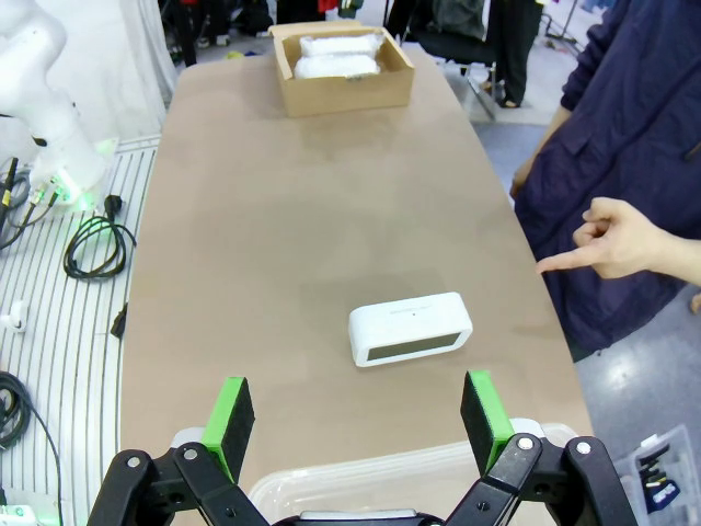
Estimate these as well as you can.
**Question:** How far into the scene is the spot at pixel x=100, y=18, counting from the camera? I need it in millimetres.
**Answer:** approx. 1215 millimetres

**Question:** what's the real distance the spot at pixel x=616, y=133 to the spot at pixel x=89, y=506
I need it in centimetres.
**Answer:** approx. 98.5 centimetres

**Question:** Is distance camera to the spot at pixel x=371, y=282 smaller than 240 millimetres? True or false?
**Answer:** false

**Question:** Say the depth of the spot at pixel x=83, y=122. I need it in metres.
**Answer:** approx. 1.645 metres

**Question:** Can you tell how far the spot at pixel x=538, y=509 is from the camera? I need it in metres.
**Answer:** approx. 0.378 metres

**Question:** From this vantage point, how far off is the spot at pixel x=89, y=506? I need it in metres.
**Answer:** approx. 0.450 metres

